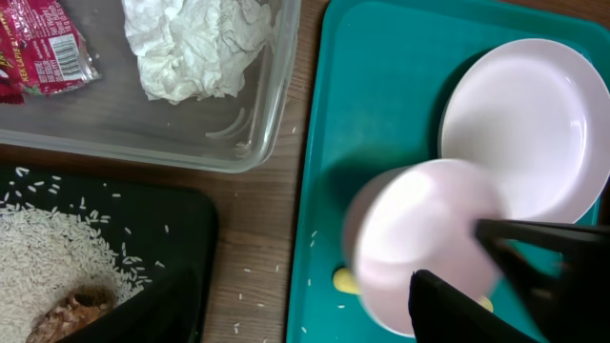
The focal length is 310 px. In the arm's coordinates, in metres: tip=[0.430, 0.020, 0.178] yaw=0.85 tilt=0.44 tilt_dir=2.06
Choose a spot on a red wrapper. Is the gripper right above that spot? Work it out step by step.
Red wrapper: at (45, 60)
Spot straight below the gripper: (271, 200)
Gap right in the image ≈ -0.170 m
Gap up in the image ≈ 0.107 m
Image right, in the arm's axes = (cos(yaw), sin(yaw)) = (cos(0.85), sin(0.85)) = (0.660, 0.751)
Image up, in the arm's axes = (-sin(yaw), cos(yaw)) = (-0.751, 0.660)
Move = gap right · image right + gap up · image up = -0.170 · (0.660, 0.751) + 0.107 · (-0.751, 0.660) = (-0.193, -0.057) m
Goal = tip + move = (0.430, 0.020) + (-0.193, -0.057) = (0.237, -0.037) m
Length of the move = √((-0.193)² + (-0.057)²) = 0.201 m
Lined up (within 0.02 m)? 0.201 ≥ 0.02, so no
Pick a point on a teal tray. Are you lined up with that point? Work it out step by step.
Teal tray: at (401, 48)
Spot straight below the gripper: (271, 200)
Gap right in the image ≈ 0.116 m
Gap up in the image ≈ 0.138 m
Image right, in the arm's axes = (cos(yaw), sin(yaw)) = (cos(0.85), sin(0.85)) = (0.660, 0.751)
Image up, in the arm's axes = (-sin(yaw), cos(yaw)) = (-0.751, 0.660)
Move = gap right · image right + gap up · image up = 0.116 · (0.660, 0.751) + 0.138 · (-0.751, 0.660) = (-0.027, 0.178) m
Goal = tip + move = (0.430, 0.020) + (-0.027, 0.178) = (0.403, 0.198) m
Length of the move = √((-0.027)² + 0.178²) = 0.180 m
Lined up (within 0.02 m)? 0.180 ≥ 0.02, so no
